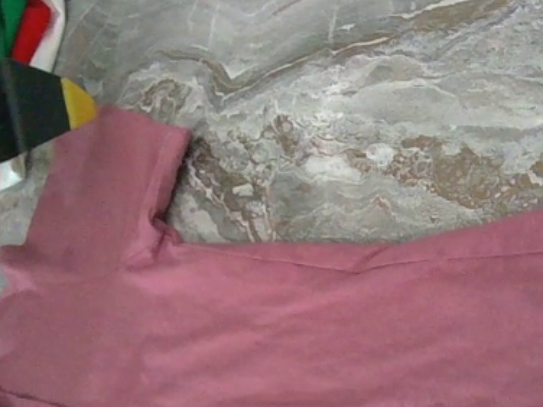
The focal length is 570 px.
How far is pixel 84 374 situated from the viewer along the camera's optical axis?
388 mm

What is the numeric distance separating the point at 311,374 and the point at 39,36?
0.418 m

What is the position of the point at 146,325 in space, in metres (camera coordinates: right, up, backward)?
(-0.078, -0.077, -0.364)

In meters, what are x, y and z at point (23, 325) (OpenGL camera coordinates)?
(-0.187, -0.094, -0.451)

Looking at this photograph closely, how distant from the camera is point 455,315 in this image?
0.790 feet

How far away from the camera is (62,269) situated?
44.0 cm

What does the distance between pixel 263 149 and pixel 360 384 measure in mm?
153

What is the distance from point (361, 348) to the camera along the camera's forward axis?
26.5 cm

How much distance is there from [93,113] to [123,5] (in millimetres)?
122

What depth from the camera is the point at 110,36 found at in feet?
1.626

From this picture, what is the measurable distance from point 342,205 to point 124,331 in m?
0.174

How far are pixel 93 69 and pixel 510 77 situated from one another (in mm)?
355

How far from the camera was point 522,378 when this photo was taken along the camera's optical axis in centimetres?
21.5

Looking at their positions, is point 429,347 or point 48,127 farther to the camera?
point 48,127

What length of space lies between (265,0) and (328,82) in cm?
9.3

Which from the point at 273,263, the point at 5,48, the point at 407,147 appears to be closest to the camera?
the point at 407,147

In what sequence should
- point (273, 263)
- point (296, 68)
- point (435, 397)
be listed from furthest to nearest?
point (296, 68)
point (273, 263)
point (435, 397)

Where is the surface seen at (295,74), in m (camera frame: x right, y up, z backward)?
(0.015, 0.078, -0.349)

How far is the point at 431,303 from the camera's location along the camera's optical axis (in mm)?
249

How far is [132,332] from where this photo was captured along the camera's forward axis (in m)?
0.370

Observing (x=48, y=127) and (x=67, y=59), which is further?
(x=67, y=59)

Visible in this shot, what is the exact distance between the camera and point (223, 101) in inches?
15.06

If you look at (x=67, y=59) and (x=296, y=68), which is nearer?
(x=296, y=68)
